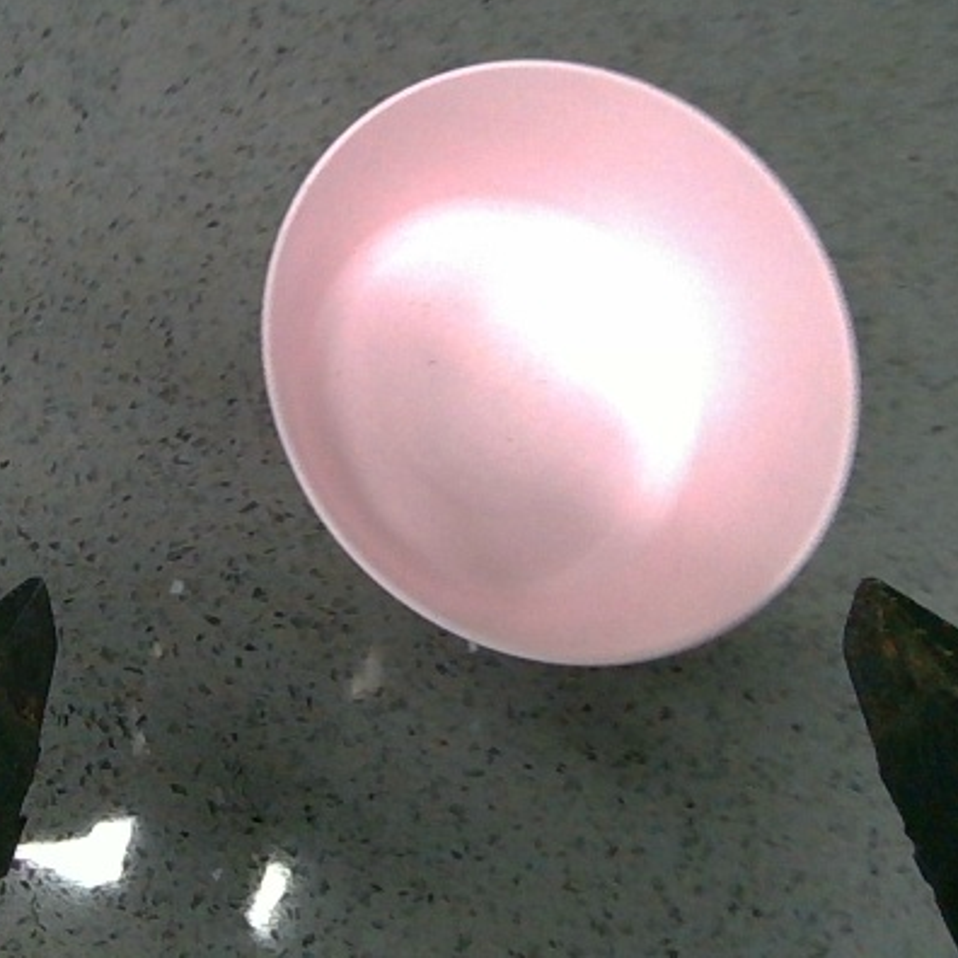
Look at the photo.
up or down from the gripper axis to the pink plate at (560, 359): down
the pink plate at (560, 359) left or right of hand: right
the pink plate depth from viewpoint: 225 millimeters
